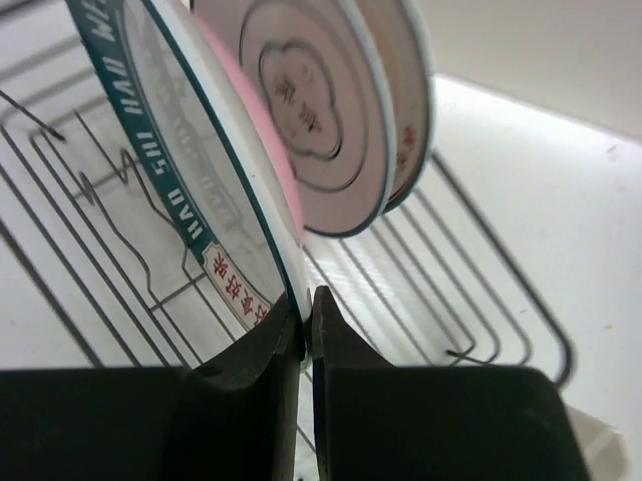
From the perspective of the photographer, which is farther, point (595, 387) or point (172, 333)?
point (595, 387)

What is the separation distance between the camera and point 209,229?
0.763 ft

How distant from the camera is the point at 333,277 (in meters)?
0.362

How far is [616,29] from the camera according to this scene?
319 millimetres

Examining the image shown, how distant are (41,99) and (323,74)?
27.4cm

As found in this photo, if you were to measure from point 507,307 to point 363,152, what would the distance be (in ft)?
0.854

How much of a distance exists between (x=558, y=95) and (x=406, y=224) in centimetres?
21.6

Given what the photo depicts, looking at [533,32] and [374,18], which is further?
[533,32]

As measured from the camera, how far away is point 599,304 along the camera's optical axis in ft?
1.356

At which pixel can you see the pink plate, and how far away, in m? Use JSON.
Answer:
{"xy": [311, 120], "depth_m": 0.246}

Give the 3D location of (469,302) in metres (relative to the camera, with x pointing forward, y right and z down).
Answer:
(0.385, 0.143, 0.057)

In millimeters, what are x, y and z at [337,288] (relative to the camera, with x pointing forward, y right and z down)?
(361, 13, 41)

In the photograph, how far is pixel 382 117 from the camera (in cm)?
19.2

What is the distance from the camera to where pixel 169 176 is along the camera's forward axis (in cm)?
23.5

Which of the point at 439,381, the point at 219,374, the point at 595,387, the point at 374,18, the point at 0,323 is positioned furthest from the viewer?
the point at 595,387

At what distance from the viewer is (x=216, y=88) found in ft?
0.326

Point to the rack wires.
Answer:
(482, 311)

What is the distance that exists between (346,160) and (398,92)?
0.164 feet

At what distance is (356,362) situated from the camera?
0.078 m
